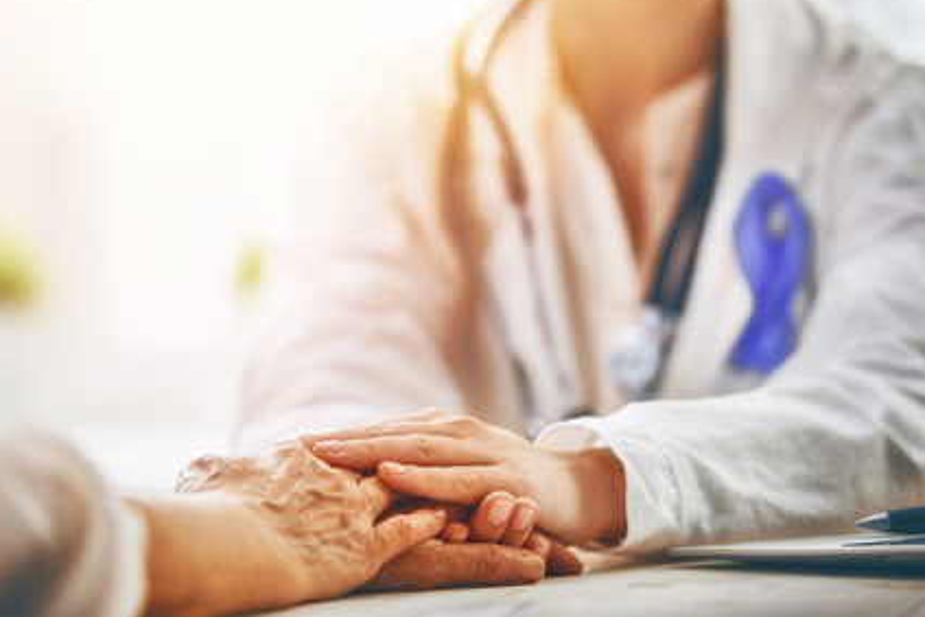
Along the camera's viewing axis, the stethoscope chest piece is 109.8 cm out.
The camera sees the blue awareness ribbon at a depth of 109.1 cm.
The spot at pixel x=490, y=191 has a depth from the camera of 114.0 cm.
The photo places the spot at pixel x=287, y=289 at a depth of 108.9 cm.
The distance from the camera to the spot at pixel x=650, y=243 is 112.2 cm.
